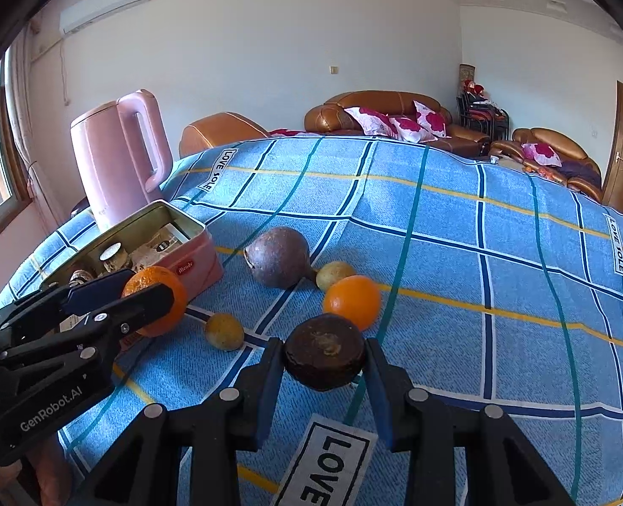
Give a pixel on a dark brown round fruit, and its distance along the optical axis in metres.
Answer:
(324, 353), 0.100 metres

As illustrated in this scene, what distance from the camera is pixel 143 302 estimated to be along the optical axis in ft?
0.359

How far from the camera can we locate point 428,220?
25.5 cm

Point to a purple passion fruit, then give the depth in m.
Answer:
[279,257], 0.180 m

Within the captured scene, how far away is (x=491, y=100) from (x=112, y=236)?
14.561 ft

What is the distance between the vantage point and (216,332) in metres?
0.152

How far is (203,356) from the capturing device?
157 millimetres

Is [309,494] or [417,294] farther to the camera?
[417,294]

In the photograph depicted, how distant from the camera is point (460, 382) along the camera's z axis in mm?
122

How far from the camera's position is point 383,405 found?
6.9 cm

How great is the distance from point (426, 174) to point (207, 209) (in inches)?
11.47

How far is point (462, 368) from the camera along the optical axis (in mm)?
129

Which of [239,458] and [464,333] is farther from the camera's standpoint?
[464,333]

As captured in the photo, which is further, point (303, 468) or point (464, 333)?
point (464, 333)

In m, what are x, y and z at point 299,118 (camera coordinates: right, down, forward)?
(-0.123, -1.334, 2.320)

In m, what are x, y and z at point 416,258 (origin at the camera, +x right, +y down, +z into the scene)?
(0.093, 0.004, 0.219)

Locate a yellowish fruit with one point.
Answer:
[339,273]

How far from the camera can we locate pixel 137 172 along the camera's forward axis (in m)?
0.336

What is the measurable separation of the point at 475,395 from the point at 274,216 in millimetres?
266

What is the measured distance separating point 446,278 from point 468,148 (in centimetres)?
290.1
